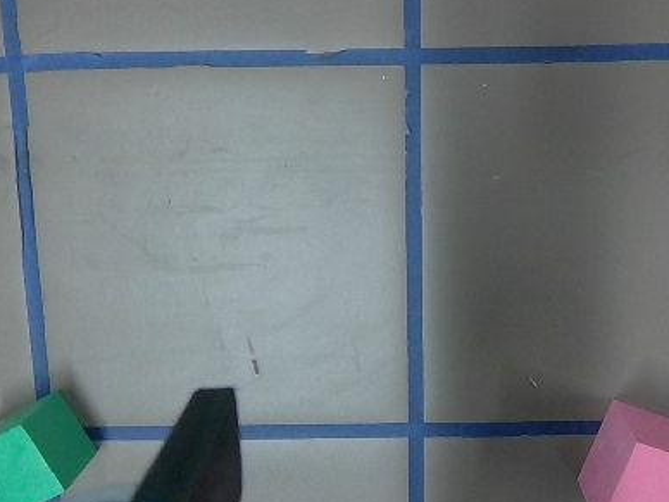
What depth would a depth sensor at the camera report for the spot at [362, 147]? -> 0.483 meters
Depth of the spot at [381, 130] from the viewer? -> 0.480 meters
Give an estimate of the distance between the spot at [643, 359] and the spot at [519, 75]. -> 0.195 meters
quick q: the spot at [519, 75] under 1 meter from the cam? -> yes
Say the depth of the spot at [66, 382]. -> 0.537 meters
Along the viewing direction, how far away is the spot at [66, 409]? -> 0.535 meters
